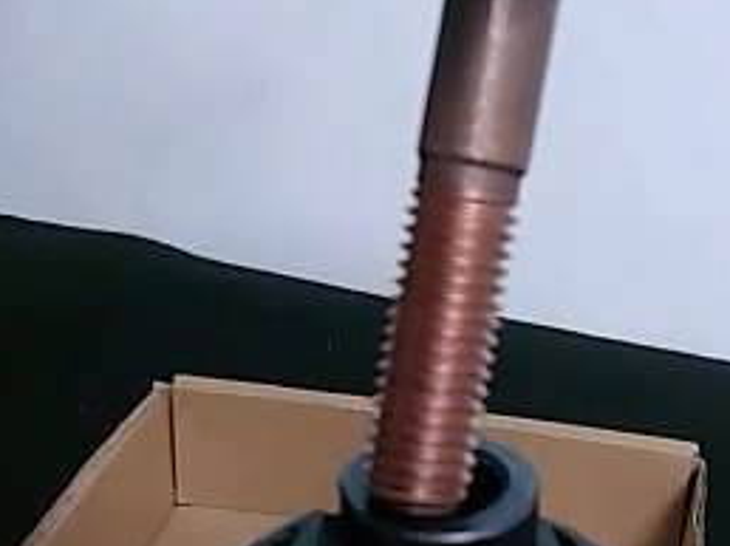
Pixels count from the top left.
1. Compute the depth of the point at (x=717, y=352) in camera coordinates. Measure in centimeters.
48.9 centimeters
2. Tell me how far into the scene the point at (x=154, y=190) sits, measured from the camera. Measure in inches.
22.1 inches
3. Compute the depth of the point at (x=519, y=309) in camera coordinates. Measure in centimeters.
51.6 centimeters
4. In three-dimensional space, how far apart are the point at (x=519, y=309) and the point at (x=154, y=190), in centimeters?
16.6 centimeters
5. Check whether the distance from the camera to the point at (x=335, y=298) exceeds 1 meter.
No
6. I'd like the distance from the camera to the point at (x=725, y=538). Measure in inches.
14.9 inches
